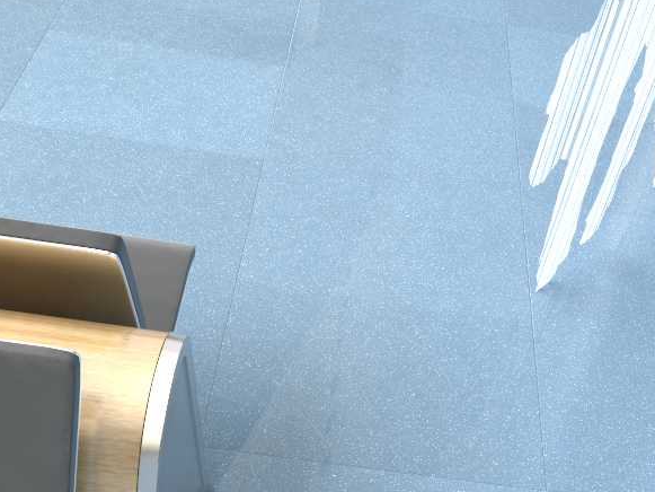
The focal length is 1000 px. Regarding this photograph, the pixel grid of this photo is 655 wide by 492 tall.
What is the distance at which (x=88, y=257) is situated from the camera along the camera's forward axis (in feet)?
4.03

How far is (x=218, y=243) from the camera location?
255 cm

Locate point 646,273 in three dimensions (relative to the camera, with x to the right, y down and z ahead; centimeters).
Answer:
(86, 7, 264)

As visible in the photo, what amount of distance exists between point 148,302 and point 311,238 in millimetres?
831

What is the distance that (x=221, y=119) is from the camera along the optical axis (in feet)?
9.63

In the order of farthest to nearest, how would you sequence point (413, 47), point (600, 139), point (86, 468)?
point (413, 47), point (600, 139), point (86, 468)

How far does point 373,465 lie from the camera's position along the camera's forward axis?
210 cm

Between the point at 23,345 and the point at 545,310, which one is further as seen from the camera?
the point at 545,310

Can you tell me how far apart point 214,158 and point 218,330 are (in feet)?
2.10

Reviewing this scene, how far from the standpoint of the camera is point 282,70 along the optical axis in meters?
3.16

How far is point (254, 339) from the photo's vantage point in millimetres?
2322

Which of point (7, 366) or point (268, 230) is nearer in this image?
point (7, 366)

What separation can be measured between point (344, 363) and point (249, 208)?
1.88 feet

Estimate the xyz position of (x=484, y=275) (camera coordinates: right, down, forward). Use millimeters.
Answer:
(406, 77, 2567)

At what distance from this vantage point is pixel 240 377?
2.23 meters

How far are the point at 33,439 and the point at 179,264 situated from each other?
80 centimetres

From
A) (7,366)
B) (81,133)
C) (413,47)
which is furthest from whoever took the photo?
(413,47)

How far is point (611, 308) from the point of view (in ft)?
8.30

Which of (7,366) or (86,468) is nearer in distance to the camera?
(7,366)

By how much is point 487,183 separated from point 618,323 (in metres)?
0.59

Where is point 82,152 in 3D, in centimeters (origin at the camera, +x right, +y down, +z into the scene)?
(-66, -25, 275)

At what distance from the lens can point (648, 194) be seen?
2.91m

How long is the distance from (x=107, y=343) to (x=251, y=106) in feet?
6.03
